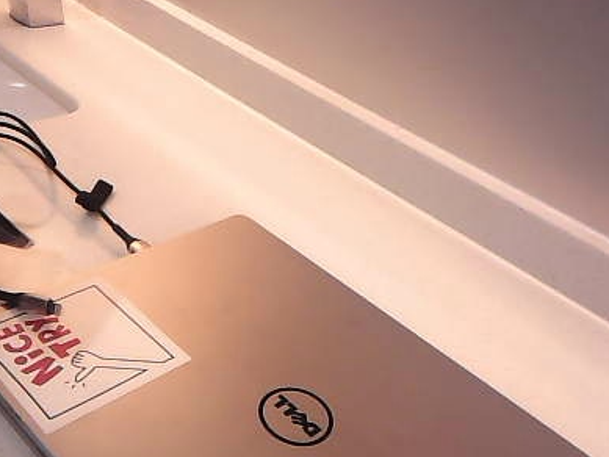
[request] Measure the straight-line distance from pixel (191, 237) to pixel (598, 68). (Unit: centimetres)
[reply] About 30.1 cm, straight-line.
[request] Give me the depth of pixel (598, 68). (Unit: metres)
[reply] Roughly 0.513 m.
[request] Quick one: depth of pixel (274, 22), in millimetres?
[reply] I'd estimate 699 mm.
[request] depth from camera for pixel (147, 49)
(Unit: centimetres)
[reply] Close to 81.2 cm.
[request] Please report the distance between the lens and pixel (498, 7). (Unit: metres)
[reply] That's 0.547 m.
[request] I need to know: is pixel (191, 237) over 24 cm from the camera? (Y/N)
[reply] Y.
